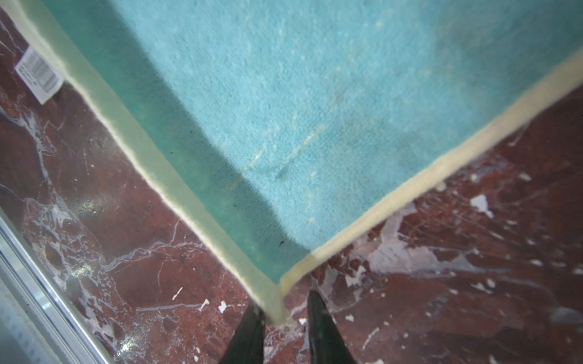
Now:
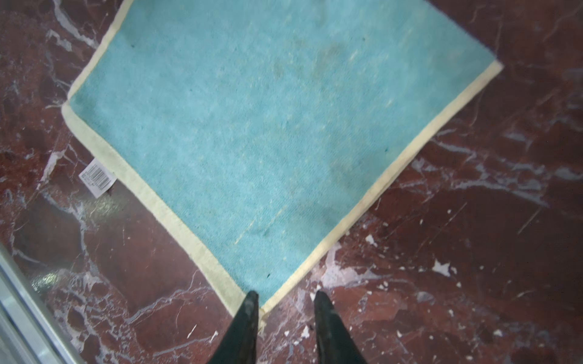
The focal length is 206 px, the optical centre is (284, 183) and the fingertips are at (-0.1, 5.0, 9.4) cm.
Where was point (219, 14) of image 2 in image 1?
out of view
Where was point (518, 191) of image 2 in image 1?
out of view
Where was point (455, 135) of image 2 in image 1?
out of view
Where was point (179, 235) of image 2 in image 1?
[152, 168]
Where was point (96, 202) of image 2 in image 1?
[46, 111]
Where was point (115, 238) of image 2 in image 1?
[77, 164]
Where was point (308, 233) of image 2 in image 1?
[361, 179]
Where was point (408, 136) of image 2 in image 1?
out of view
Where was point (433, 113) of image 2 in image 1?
out of view
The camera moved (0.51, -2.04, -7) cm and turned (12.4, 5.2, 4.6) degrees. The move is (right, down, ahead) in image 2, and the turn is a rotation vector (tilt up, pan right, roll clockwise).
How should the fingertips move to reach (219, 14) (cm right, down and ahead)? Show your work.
Same point in image 1: out of view, so can't triangulate
Depth by eye ≈ 16.3 cm
Right of the camera ≈ -5.1 cm
Down from the camera ≈ -12.6 cm
Offset = (right, down, depth) - fingertips = (-5.1, -12.6, 16.3) - (-0.1, 5.0, 9.4) = (-5.0, -17.6, 6.9) cm
Between the fingers? no
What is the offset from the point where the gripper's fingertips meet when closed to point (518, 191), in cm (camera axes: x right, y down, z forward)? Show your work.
Same point in image 1: out of view, so can't triangulate
Depth by eye ≈ 13.3 cm
Right of the camera = (x - centre x) * depth / focal length = (518 - 284) * 13.3 / 206 = 15.1 cm
Down from the camera = (y - centre y) * depth / focal length = (191 - 183) * 13.3 / 206 = 0.5 cm
Offset = (right, down, depth) - fingertips = (15.1, 0.5, 13.3) - (-0.1, 5.0, 9.4) = (15.2, -4.5, 3.9) cm
Between the fingers? no
